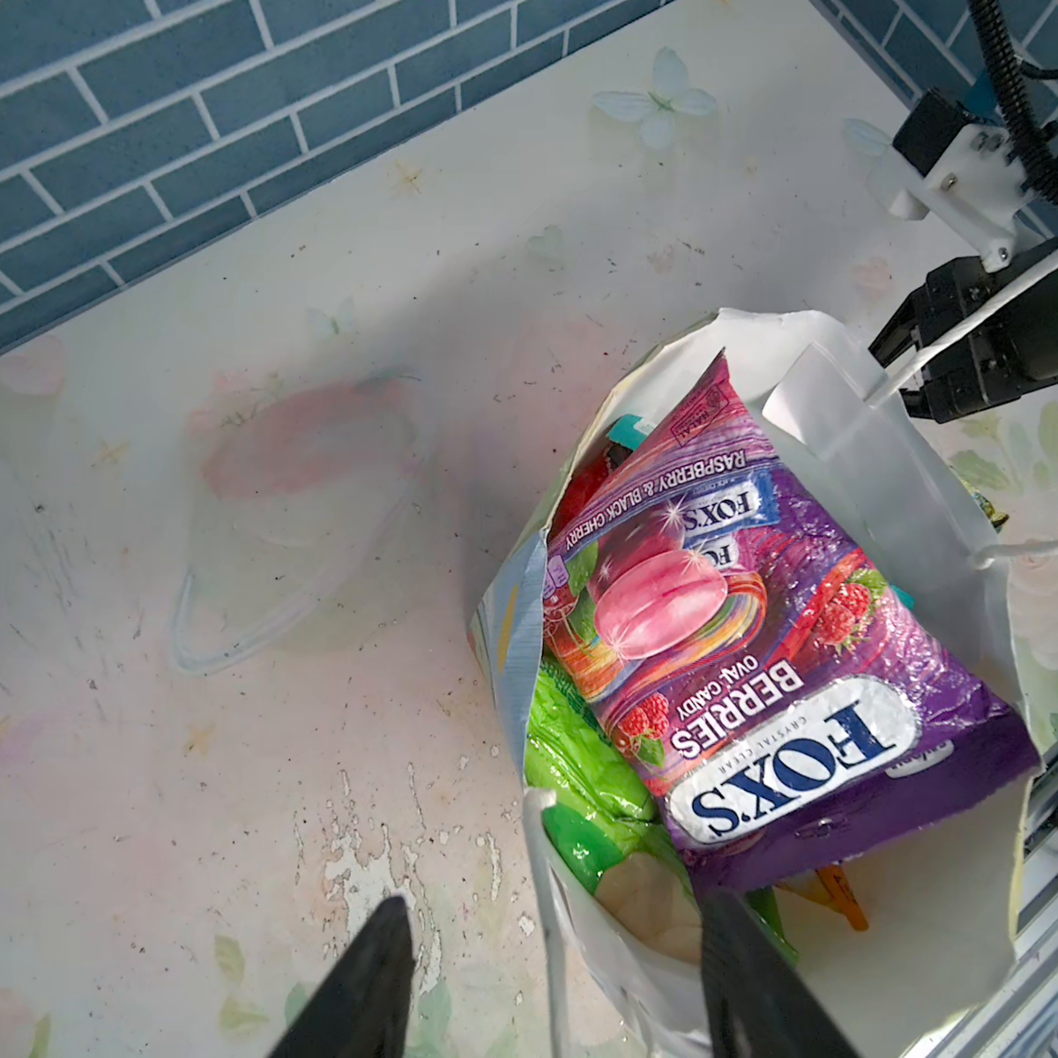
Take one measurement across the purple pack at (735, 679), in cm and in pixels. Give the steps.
Real span ≈ 11.3 cm
Edges: (633, 764), (874, 565)
Span in pixels = sqrt((874 - 633)^2 + (764 - 565)^2) = 313 px
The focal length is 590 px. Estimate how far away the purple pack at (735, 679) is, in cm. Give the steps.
Depth = focal length * real span / span in pixels = 590 * 11.3 / 313 = 21.3 cm
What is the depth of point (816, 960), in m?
0.225
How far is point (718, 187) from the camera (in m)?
0.554
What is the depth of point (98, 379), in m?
0.473
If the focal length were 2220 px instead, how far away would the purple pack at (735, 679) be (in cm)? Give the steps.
Depth = focal length * real span / span in pixels = 2220 * 11.3 / 313 = 80.1 cm
